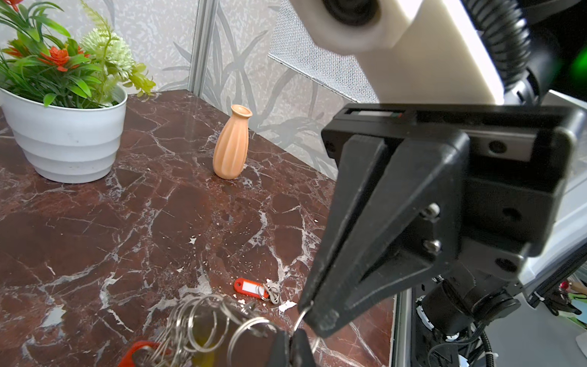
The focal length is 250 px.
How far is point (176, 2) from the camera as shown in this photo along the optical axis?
2.146 feet

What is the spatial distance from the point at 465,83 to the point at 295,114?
64.8cm

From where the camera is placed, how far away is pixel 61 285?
25.4cm

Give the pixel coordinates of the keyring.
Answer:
(239,347)

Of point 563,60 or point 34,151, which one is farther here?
point 34,151

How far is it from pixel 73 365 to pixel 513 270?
0.323 meters

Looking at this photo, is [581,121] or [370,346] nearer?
[581,121]

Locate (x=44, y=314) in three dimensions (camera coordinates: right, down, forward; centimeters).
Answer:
(-23.3, 11.6, 23.0)

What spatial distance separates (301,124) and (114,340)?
61.0 centimetres

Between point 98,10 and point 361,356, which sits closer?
point 361,356

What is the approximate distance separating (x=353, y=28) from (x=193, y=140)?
0.545m

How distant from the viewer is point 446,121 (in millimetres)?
112

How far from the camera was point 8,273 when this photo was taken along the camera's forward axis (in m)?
0.245

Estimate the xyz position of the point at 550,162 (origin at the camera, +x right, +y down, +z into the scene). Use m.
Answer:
(0.089, -0.007, 0.090)

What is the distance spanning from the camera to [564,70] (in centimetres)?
15.7

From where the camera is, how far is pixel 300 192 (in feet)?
1.881

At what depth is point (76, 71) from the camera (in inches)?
11.81

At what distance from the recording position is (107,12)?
0.532 meters
